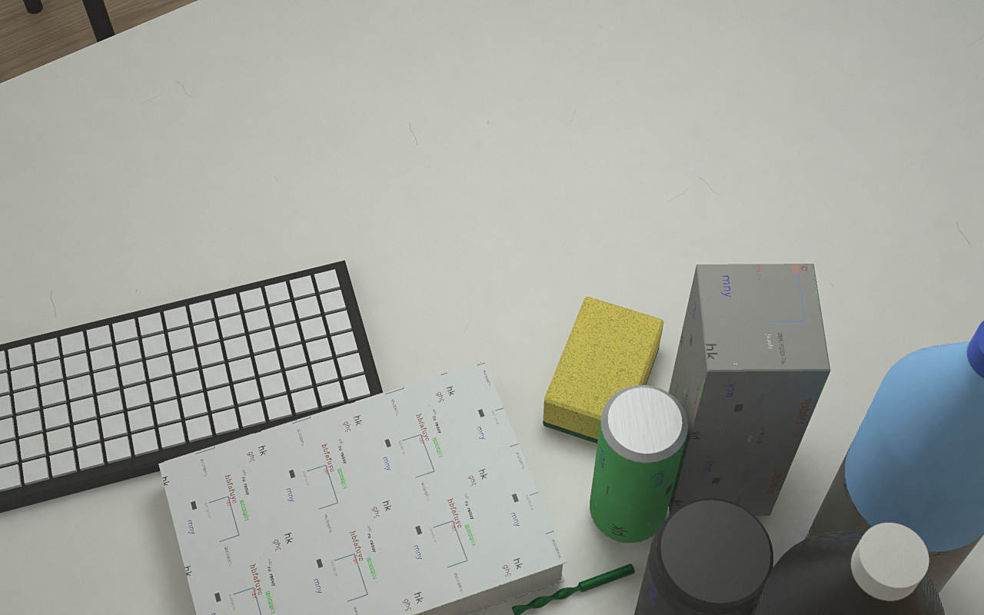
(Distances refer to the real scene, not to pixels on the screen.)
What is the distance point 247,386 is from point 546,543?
247 mm

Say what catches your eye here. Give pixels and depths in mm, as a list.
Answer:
- sponge (600, 365): 952 mm
- jar (706, 562): 760 mm

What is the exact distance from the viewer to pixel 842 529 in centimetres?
79.8

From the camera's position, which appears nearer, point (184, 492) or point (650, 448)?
point (650, 448)

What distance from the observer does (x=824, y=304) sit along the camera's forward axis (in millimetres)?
1024

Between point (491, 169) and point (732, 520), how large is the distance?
42.0 cm

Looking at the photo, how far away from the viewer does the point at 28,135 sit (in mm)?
1116

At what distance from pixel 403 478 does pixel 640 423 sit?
180mm

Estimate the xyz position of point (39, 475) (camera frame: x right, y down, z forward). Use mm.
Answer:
(-312, 116, 934)

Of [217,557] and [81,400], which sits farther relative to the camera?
[81,400]

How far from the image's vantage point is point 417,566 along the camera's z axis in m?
0.879

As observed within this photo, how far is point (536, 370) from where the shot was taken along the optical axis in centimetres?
99.5

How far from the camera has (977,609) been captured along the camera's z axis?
35.33 inches

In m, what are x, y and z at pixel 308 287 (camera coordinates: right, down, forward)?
(-0.137, -0.015, 1.015)

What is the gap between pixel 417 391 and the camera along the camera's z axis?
0.947 m

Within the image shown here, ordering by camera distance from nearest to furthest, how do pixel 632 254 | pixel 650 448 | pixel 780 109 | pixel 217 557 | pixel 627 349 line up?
pixel 650 448, pixel 217 557, pixel 627 349, pixel 632 254, pixel 780 109

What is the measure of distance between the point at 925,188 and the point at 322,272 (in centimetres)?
48.2

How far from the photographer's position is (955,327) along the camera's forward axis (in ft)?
3.324
